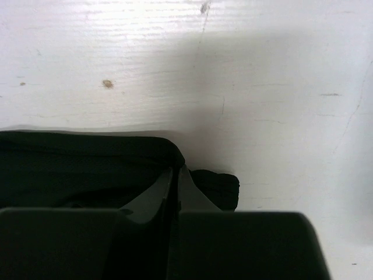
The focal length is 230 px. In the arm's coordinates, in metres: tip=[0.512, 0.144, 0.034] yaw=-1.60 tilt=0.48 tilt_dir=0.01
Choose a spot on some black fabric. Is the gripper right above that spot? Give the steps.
Black fabric: pixel (76, 164)
Where the gripper would land: (178, 160)
Error right in the image ≈ -0.071 m
Error up in the image ≈ -0.002 m
Image right, in the arm's axes = (cos(yaw), sin(yaw)) = (cos(-1.60), sin(-1.60)) = (-0.029, -1.000)
Image up, in the arm's axes = (-sin(yaw), cos(yaw)) = (1.000, -0.029)
Move = error right × image right + error up × image up = -0.071 × (-0.029, -1.000) + (-0.002) × (1.000, -0.029) = (0.000, 0.071) m
Goal = tip + move = (0.512, 0.144) + (0.000, 0.071) = (0.512, 0.215) m
Distance to move = √(0.000² + 0.071²) = 0.071 m
Lined up (within 0.02 m)? 0.071 ≥ 0.02, so no
